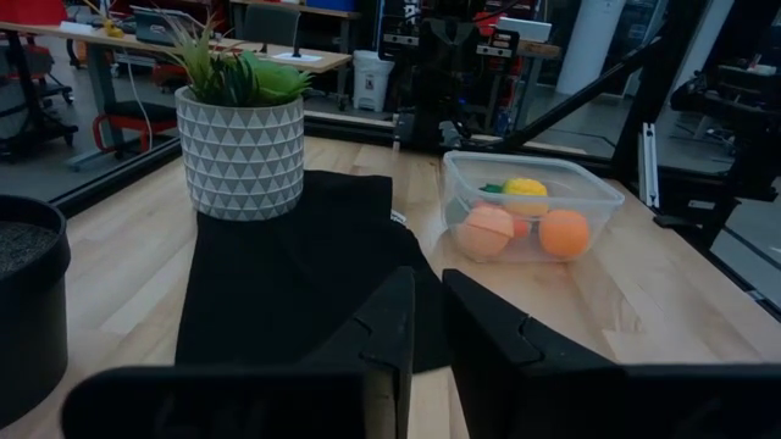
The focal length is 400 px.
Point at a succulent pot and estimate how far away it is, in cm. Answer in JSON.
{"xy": [242, 142], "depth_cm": 40.2}
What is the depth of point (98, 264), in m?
0.35
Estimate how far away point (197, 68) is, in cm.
39.0
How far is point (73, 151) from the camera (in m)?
3.05
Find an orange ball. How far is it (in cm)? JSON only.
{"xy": [565, 233], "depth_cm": 41.2}
